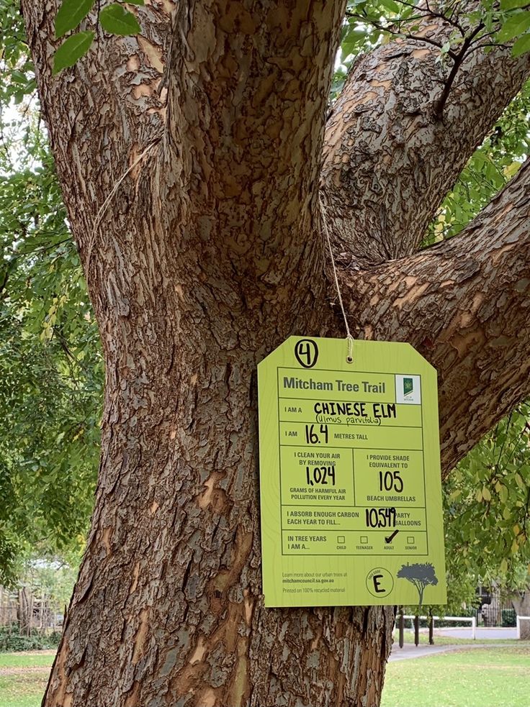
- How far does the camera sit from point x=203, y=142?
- 1.76 meters
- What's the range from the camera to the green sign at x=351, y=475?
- 1.93 meters
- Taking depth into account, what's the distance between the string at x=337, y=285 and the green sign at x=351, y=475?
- 0.32 meters
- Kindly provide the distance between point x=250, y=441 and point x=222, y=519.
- 0.13 meters
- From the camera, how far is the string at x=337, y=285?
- 2.01 meters
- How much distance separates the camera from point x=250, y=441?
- 1.91 meters
